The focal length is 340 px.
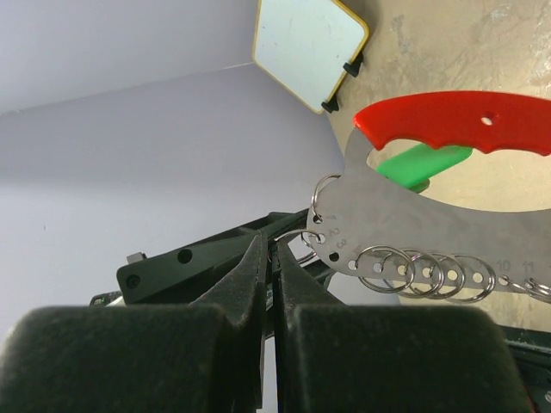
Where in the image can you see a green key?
[422, 163]

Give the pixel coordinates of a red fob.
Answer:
(456, 116)

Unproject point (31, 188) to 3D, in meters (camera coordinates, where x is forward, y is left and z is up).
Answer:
(0.739, 0.553, 0.049)

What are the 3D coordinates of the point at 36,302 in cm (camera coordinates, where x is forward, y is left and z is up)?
(68.4, 50.1, -18.7)

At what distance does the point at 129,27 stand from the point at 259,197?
17.20 inches

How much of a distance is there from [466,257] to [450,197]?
396 mm

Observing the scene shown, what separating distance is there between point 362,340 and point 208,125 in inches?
33.42

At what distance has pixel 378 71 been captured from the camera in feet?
1.884

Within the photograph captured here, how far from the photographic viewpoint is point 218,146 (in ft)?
2.688

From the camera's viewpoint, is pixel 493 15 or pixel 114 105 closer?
pixel 493 15

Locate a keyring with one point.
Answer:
(386, 249)

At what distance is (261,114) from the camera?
2.805 ft

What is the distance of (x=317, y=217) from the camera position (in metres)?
0.155

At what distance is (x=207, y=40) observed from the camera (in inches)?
30.07

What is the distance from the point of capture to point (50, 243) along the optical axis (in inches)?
28.22

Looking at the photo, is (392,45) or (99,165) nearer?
(392,45)

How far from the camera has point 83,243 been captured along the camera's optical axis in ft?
2.379

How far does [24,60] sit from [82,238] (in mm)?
370

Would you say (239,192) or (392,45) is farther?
(239,192)

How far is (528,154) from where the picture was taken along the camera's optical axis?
0.356 meters
